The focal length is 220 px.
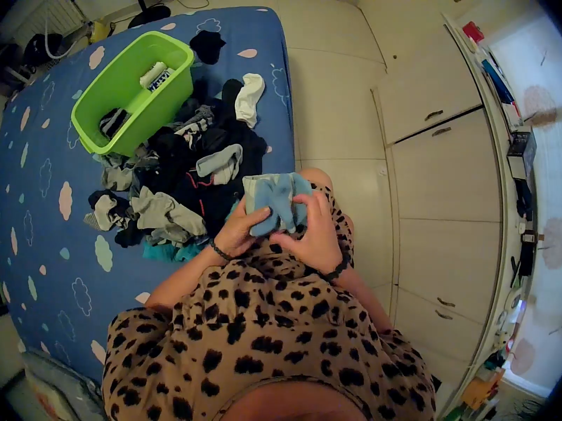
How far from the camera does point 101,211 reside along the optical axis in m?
0.47

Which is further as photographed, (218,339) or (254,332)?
(254,332)

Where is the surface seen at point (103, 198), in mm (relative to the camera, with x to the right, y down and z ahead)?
(-498, -30, 458)

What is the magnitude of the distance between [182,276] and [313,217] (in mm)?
270

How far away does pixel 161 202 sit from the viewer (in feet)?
1.50

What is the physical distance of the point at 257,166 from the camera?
0.58m

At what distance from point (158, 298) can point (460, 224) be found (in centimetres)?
132.1

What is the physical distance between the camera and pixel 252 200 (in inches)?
15.00

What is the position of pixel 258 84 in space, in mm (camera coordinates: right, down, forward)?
(-63, -357, 536)

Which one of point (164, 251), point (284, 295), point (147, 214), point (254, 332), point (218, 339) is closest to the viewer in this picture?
point (218, 339)

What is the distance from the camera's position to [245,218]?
1.192 ft

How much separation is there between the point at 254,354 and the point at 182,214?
35.0cm

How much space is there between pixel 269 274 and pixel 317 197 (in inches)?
6.69

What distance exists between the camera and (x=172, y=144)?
0.50 meters

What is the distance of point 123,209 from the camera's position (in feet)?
1.61

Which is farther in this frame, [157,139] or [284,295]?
[157,139]

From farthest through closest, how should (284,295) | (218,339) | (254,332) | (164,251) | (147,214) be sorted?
(164,251)
(147,214)
(284,295)
(254,332)
(218,339)

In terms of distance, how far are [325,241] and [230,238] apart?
0.545ft

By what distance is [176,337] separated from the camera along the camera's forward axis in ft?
0.68

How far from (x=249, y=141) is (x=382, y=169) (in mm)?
1054

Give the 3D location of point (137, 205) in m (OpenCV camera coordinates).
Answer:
(-0.341, -0.009, 0.435)

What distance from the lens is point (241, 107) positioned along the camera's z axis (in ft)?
1.74
